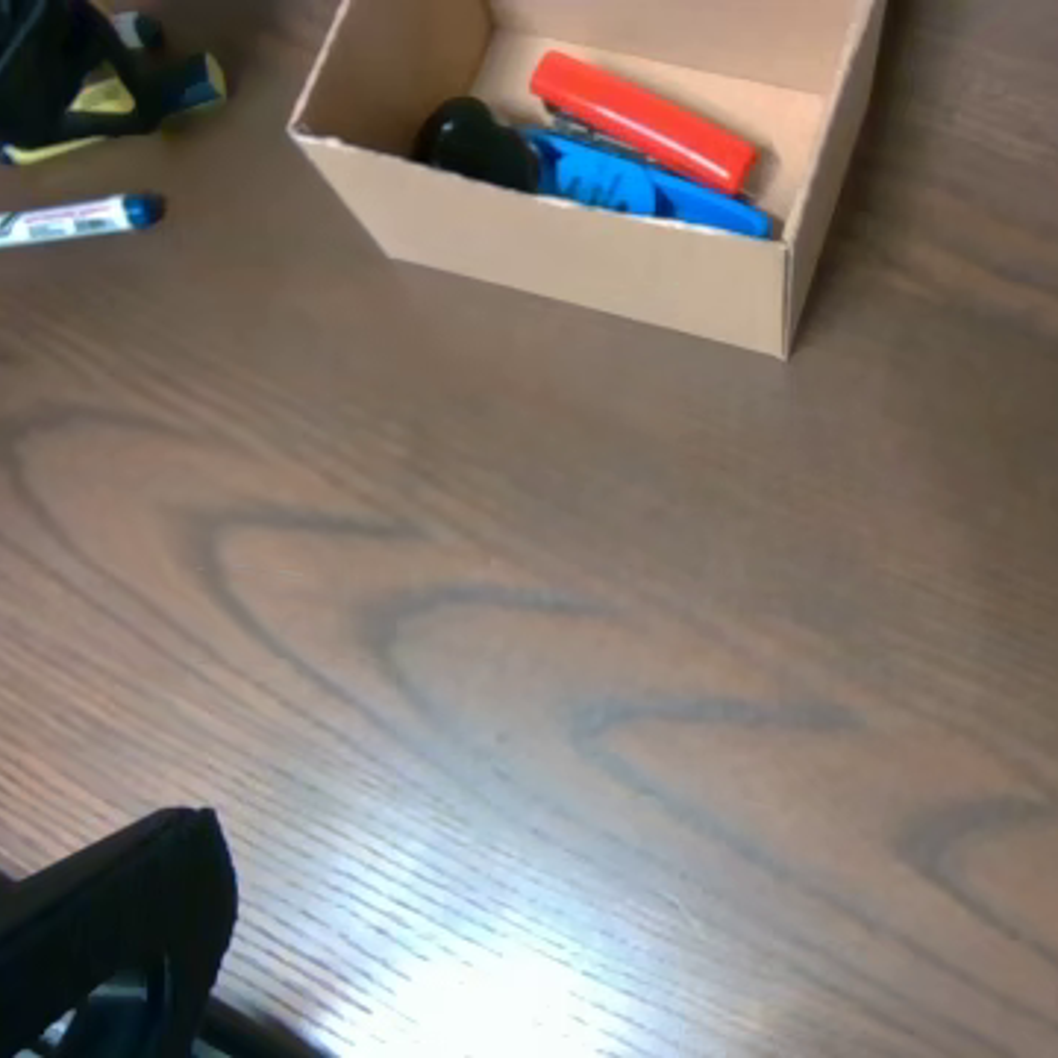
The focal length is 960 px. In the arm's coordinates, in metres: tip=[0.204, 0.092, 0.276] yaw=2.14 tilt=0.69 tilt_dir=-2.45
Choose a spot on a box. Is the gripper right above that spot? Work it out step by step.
Box: at (759, 60)
Going straight down, the gripper lands at: (745, 799)
Error right in the picture ≈ 0.012 m
Error up in the picture ≈ 0.319 m
Picture right, in the arm's axes = (cos(yaw), sin(yaw)) = (cos(2.14), sin(2.14)) = (-0.539, 0.842)
Picture up, in the arm's axes = (-sin(yaw), cos(yaw)) = (-0.842, -0.539)
Move = error right × picture right + error up × picture up = 0.012 × (-0.539, 0.842) + 0.319 × (-0.842, -0.539) = (-0.275, -0.162) m
Target = tip + move = (0.204, 0.092) + (-0.275, -0.162) = (-0.071, -0.070) m
Distance to move = √((-0.275)² + (-0.162)²) = 0.319 m
Lined up (within 0.02 m)? 0.319 ≥ 0.02, so no
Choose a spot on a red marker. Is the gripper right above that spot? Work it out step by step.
Red marker: at (603, 101)
Going straight down, the gripper lands at: (745, 799)
Error right in the picture ≈ -0.054 m
Error up in the picture ≈ 0.283 m
Picture right, in the arm's axes = (cos(yaw), sin(yaw)) = (cos(2.14), sin(2.14)) = (-0.539, 0.842)
Picture up, in the arm's axes = (-sin(yaw), cos(yaw)) = (-0.842, -0.539)
Move = error right × picture right + error up × picture up = -0.054 × (-0.539, 0.842) + 0.283 × (-0.842, -0.539) = (-0.209, -0.198) m
Target = tip + move = (0.204, 0.092) + (-0.209, -0.198) = (-0.005, -0.106) m
Distance to move = √((-0.209)² + (-0.198)²) = 0.288 m
Lined up (within 0.02 m)? 0.288 ≥ 0.02, so no
